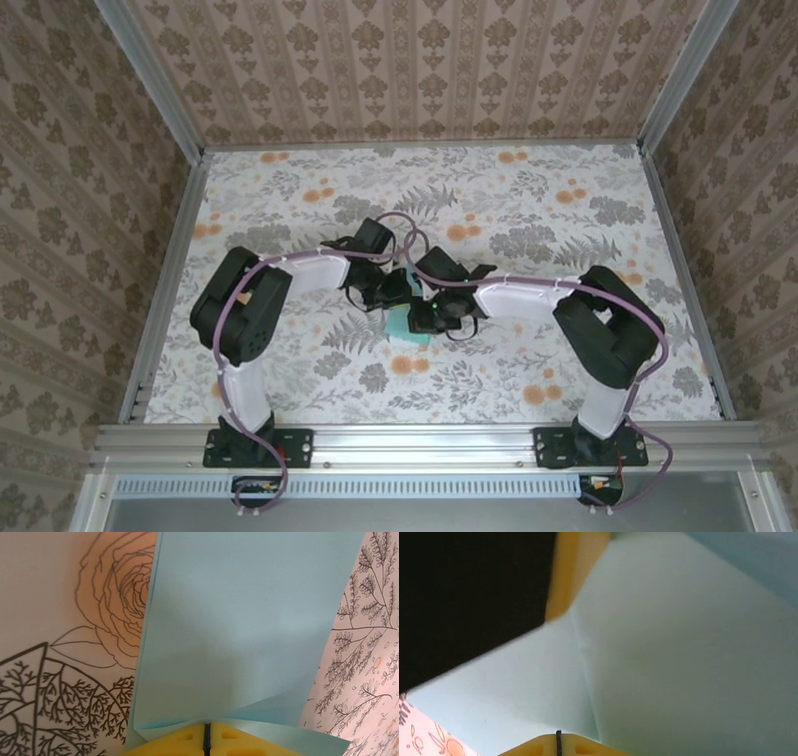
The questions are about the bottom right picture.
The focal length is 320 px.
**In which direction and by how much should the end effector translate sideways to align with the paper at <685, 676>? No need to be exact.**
right by 3 cm

